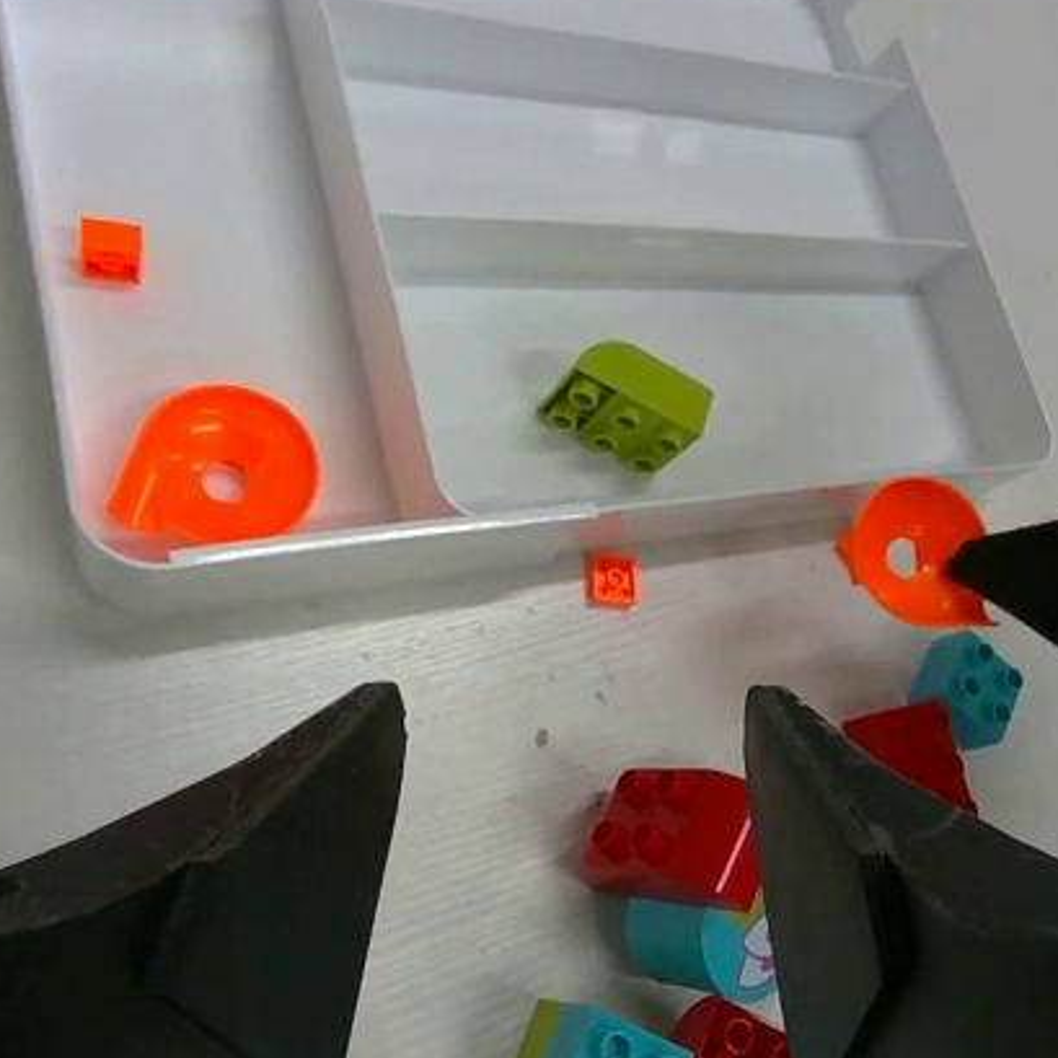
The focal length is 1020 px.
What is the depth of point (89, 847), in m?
0.086
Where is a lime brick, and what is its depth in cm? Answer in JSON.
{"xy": [627, 404], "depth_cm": 32.0}
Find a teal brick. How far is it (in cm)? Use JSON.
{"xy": [963, 684], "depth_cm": 36.6}
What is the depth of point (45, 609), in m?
0.258
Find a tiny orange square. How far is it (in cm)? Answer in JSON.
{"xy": [107, 247], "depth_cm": 27.7}
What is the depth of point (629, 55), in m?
0.374
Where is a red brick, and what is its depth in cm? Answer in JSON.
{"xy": [673, 829], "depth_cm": 27.0}
